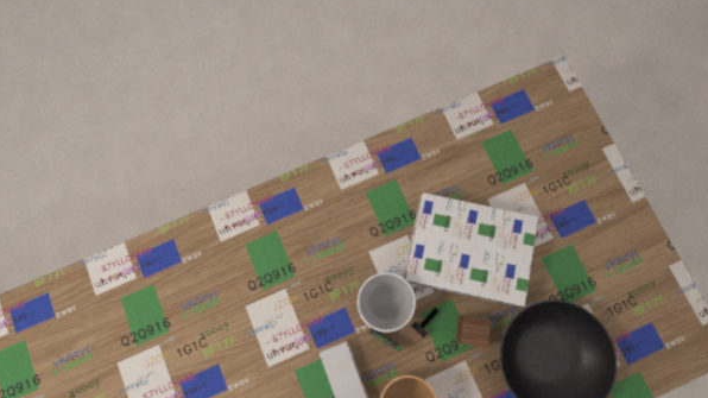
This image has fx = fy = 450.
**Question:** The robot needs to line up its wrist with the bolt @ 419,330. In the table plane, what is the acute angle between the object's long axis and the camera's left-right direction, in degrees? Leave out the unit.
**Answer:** 47

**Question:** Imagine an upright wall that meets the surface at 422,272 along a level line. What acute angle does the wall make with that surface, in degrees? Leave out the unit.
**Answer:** 90

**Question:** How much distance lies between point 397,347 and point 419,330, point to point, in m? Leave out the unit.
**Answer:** 0.05

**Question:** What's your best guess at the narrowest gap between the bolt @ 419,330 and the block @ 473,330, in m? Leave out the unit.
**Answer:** 0.03

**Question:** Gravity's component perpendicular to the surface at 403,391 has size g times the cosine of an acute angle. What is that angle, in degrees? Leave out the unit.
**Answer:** 0

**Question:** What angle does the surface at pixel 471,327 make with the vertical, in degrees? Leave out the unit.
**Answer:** 90

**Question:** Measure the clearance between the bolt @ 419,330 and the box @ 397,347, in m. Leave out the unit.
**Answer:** 0.04

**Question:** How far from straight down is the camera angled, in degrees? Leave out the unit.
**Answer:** 13

